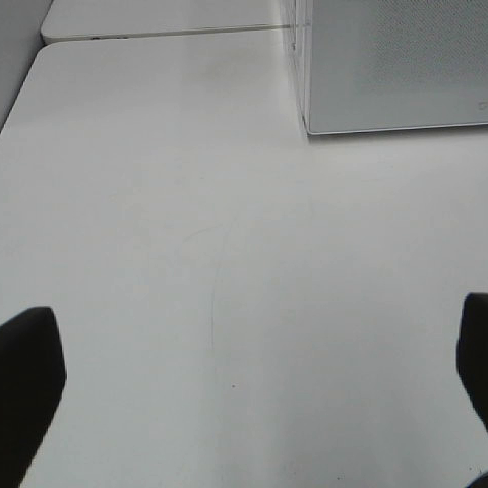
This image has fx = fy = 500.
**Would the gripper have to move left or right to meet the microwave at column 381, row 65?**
Right.

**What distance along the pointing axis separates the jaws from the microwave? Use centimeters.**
About 38.2cm.

